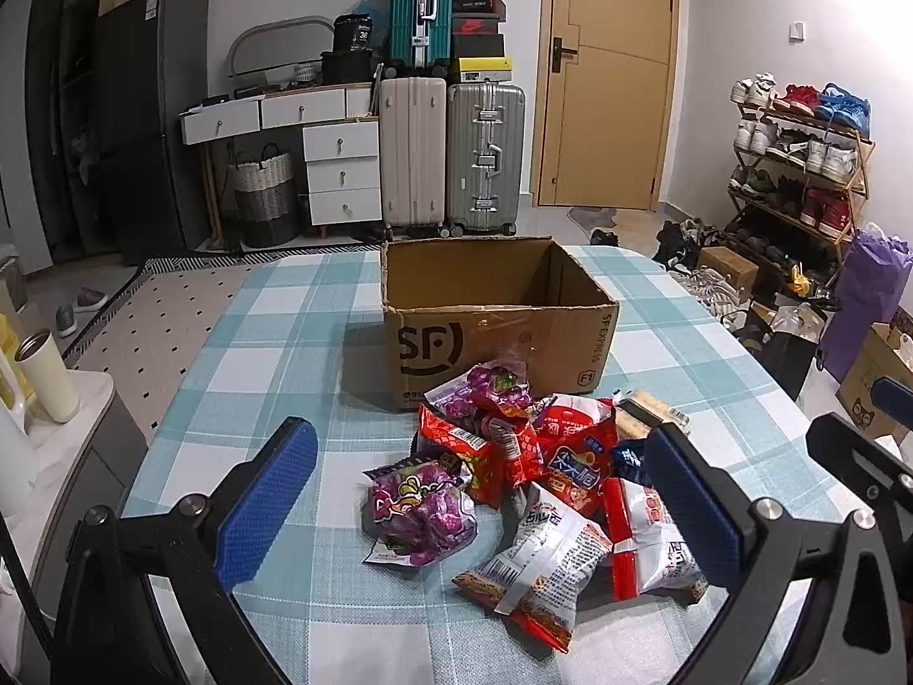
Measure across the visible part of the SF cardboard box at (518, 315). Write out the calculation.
Real span ≈ 19.3 cm
Edges: (384, 325), (617, 308)
Span in pixels = √((617 − 384)² + (325 − 308)²) = 234 px
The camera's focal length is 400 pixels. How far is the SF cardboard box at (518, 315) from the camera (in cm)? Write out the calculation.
Depth = focal length × real span ÷ span in pixels = 400 × 19.3 ÷ 234 = 33.0 cm
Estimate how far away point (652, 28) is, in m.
1.842
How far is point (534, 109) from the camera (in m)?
2.061
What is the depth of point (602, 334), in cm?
33.8
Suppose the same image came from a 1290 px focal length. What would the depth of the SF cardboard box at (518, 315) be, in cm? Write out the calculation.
Depth = focal length × real span ÷ span in pixels = 1290 × 19.3 ÷ 234 = 106.4 cm
